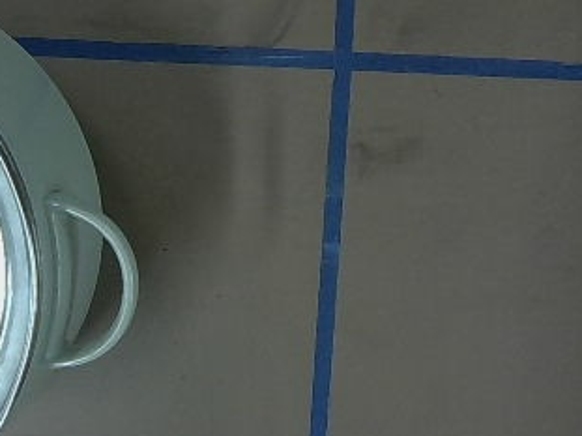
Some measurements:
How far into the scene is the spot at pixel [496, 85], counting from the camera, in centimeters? 46 centimeters
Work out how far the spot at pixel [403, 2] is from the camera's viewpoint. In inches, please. 18 inches
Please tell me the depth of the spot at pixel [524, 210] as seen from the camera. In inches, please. 19 inches
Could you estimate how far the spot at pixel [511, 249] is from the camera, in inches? 19 inches
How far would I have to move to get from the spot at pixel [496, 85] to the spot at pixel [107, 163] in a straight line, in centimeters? 21 centimeters
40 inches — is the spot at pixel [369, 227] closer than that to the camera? yes
